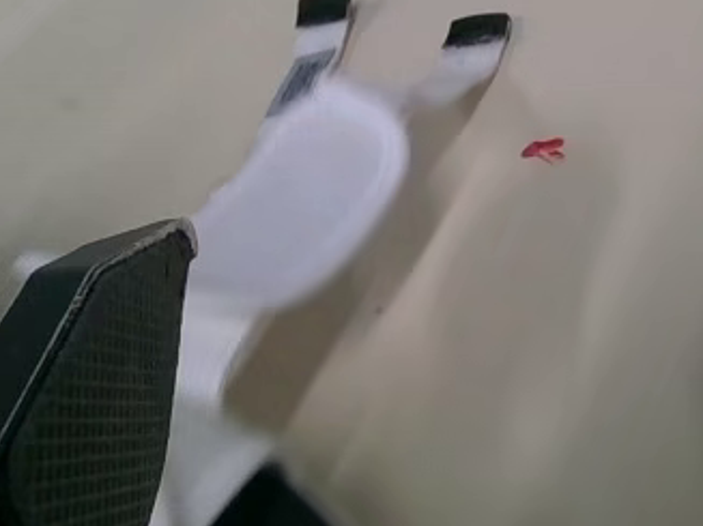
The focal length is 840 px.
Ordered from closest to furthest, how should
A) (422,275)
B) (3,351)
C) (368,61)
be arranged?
(3,351) → (422,275) → (368,61)

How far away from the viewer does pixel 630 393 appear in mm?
175

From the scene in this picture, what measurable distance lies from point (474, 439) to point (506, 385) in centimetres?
1.5

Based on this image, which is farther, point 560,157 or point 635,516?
point 560,157

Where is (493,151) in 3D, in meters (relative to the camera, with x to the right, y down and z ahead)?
(0.042, -0.032, 0.245)

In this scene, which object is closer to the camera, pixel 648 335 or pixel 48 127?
pixel 648 335

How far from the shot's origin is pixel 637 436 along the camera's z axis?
168 millimetres

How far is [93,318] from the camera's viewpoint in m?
0.076

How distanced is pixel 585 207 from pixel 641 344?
0.153 feet

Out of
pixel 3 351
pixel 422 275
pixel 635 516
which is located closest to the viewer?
pixel 3 351

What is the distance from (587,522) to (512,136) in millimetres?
122

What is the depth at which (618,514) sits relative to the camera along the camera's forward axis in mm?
158

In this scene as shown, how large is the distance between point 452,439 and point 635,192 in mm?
81

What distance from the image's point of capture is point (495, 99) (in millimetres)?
261

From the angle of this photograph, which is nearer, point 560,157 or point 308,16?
point 560,157

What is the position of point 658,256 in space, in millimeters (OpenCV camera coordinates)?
(73, -1, 196)

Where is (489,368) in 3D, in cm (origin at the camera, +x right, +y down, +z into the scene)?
(3.1, 2.4, 19.5)

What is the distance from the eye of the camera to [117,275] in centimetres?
8.1

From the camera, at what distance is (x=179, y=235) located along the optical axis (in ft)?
0.338

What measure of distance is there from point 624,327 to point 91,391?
14.0cm

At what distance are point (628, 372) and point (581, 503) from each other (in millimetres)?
32

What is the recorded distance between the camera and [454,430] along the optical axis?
0.186 meters

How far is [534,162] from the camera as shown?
0.235 meters
